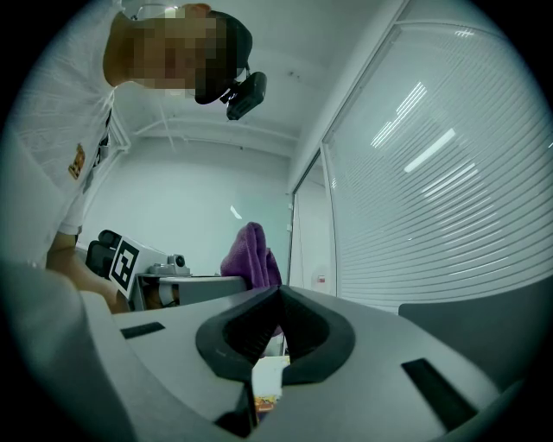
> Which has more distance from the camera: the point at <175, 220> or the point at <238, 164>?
the point at <238, 164>
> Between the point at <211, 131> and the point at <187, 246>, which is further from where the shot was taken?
the point at <211, 131>
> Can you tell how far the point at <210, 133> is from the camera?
2.08 m
